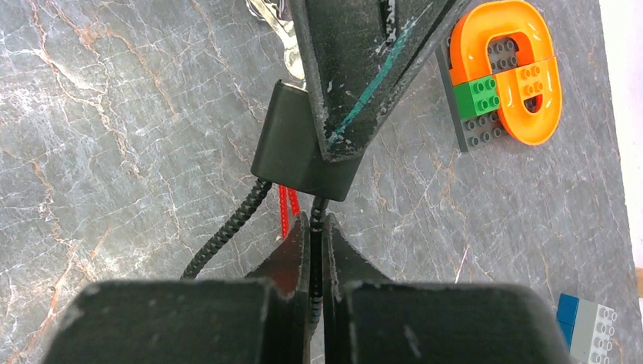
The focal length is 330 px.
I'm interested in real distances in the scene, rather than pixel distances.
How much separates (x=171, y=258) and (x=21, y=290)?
0.081m

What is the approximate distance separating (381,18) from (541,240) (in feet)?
1.283

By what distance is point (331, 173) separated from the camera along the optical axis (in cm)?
10.9

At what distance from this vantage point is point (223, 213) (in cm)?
23.7

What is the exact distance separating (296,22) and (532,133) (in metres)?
0.328

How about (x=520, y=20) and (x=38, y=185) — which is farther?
(x=520, y=20)

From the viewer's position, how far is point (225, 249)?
23.8 cm

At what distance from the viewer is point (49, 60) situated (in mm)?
198

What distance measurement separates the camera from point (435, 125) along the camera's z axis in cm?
31.5

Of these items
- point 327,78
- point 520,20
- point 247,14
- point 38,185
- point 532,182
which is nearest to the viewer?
point 327,78

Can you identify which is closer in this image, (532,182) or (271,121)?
(271,121)

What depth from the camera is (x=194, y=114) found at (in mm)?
230

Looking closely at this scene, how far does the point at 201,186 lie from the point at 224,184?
0.052ft

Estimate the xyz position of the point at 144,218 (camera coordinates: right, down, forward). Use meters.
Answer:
(-0.116, 0.024, 0.217)

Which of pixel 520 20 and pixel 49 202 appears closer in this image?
pixel 49 202

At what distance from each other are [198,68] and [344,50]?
0.176 m

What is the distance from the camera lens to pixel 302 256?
95 millimetres

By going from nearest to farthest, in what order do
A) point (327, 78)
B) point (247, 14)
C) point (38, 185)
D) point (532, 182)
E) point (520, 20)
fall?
point (327, 78) < point (38, 185) < point (247, 14) < point (520, 20) < point (532, 182)

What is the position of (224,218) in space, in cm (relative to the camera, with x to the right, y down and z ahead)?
(-6.9, 2.7, 23.8)

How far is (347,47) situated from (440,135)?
0.253 metres

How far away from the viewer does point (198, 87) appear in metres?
0.231

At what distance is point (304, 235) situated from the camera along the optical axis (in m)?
0.113

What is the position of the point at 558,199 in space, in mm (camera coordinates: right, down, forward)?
(279, 21, 388)
